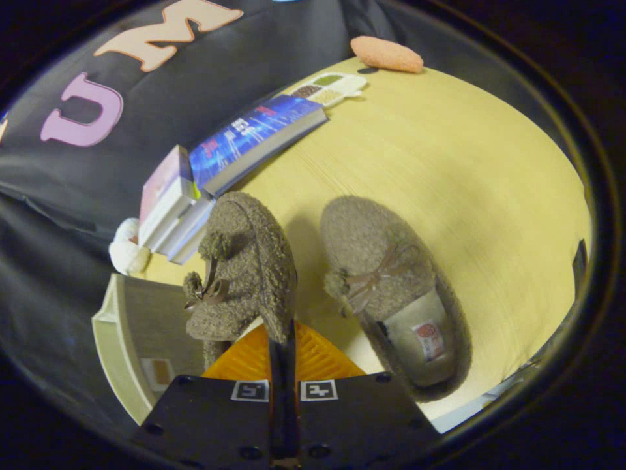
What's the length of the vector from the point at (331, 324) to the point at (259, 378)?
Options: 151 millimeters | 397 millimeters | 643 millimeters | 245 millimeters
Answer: 151 millimeters
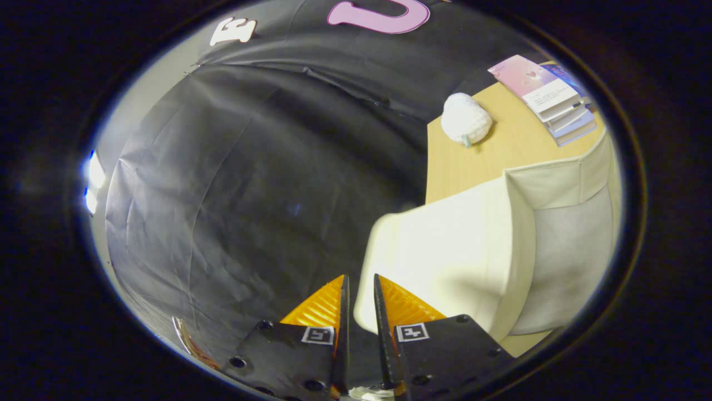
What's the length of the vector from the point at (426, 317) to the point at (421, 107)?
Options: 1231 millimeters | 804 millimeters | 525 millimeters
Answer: 804 millimeters
